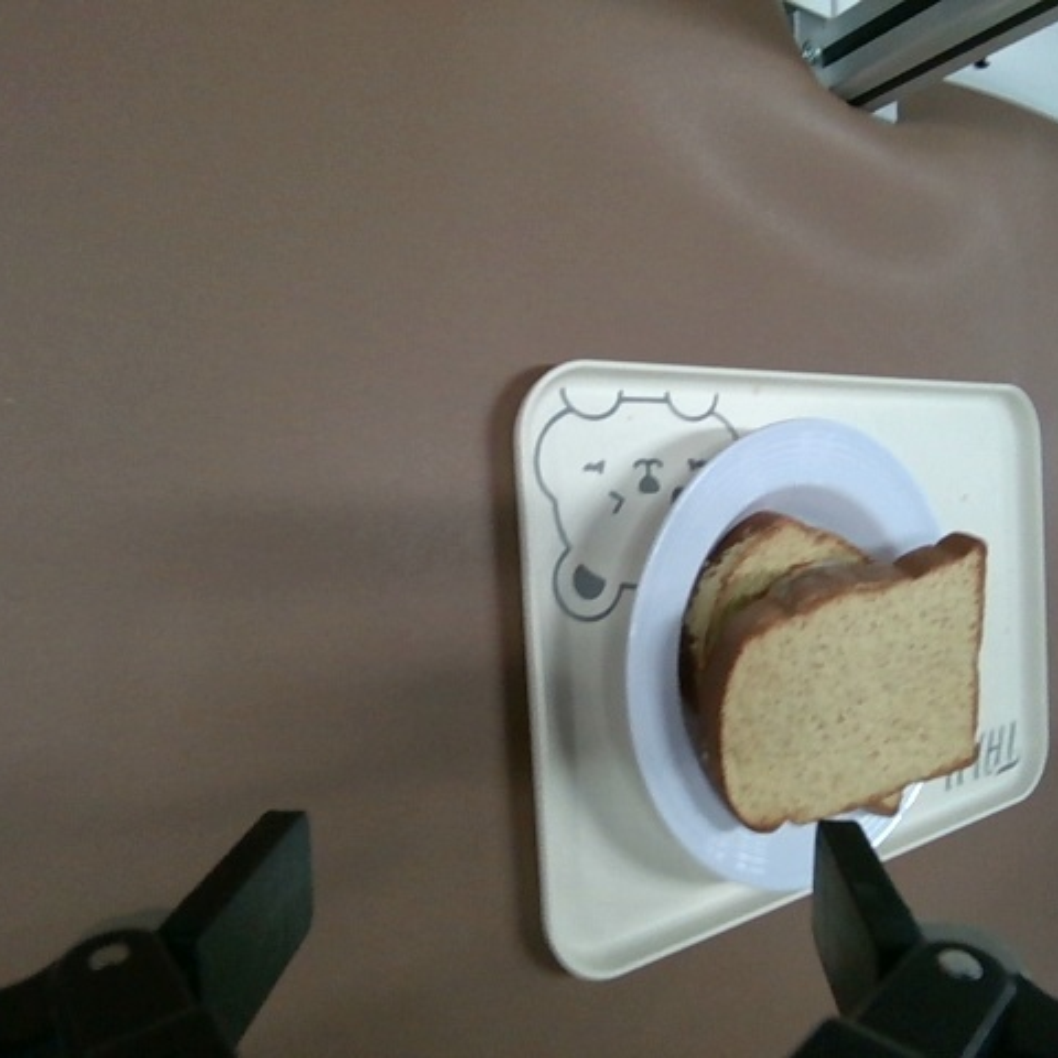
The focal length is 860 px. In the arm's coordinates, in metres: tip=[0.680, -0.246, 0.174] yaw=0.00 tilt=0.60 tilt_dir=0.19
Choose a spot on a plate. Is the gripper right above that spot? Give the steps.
Plate: pixel (818, 472)
Spot straight below the gripper: (320, 721)
Error right in the image ≈ 0.229 m
Error up in the image ≈ 0.098 m
Image right, in the arm's axes = (cos(yaw), sin(yaw)) = (cos(0.00), sin(0.00)) = (1.000, 0.000)
Image up, in the arm's axes = (-sin(yaw), cos(yaw)) = (0.000, 1.000)
Move = error right × image right + error up × image up = 0.229 × (1.000, 0.000) + 0.098 × (0.000, 1.000) = (0.229, 0.098) m
New position = tip + move = (0.680, -0.246) + (0.229, 0.098) = (0.909, -0.148) m
Distance to move = √(0.229² + 0.098²) = 0.249 m
Lined up (within 0.02 m)? 0.249 ≥ 0.02, so no
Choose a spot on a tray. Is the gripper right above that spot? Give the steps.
Tray: pixel (613, 435)
Spot straight below the gripper: (320, 721)
Error right in the image ≈ 0.128 m
Error up in the image ≈ 0.113 m
Image right, in the arm's axes = (cos(yaw), sin(yaw)) = (cos(0.00), sin(0.00)) = (1.000, 0.000)
Image up, in the arm's axes = (-sin(yaw), cos(yaw)) = (0.000, 1.000)
Move = error right × image right + error up × image up = 0.128 × (1.000, 0.000) + 0.113 × (0.000, 1.000) = (0.128, 0.113) m
New position = tip + move = (0.680, -0.246) + (0.128, 0.113) = (0.808, -0.133) m
Distance to move = √(0.128² + 0.113²) = 0.171 m
Lined up (within 0.02 m)? 0.171 ≥ 0.02, so no
